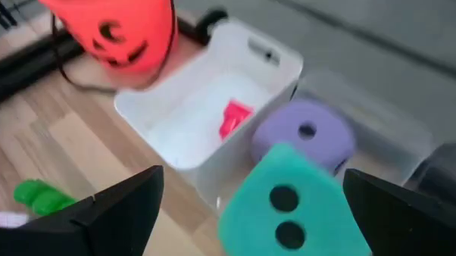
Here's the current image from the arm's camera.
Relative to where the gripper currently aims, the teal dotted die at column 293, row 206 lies 0.026 meters right and 0.035 meters down.
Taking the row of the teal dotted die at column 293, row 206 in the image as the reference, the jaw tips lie above it.
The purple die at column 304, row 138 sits 0.140 meters from the gripper's fingertips.
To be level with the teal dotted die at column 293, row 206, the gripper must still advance 0.026 meters.
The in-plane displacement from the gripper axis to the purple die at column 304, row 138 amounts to 0.058 meters right and 0.030 meters down.
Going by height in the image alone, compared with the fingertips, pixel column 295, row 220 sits lower.
